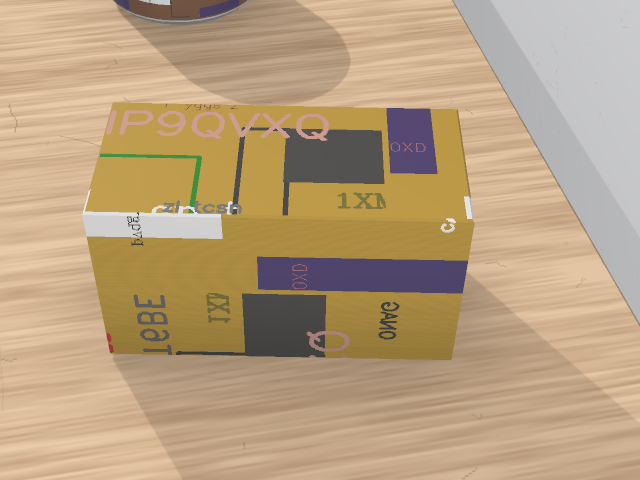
What is the distance between the box at (x=280, y=230) and the spot at (x=267, y=464), measured point to point? (Unit: mm) Format: JSON
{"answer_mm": 80}

Going by depth from the camera, is the spot at (x=300, y=149) the nearer one relative to the spot at (x=373, y=104)? Format: JSON
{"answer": true}

Compute the depth of the box at (x=280, y=230) in camera coordinates. (Unit: mm) Format: JSON
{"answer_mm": 327}

i need the depth for the spot at (x=454, y=226)
(Unit: mm) Format: JSON
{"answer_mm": 325}

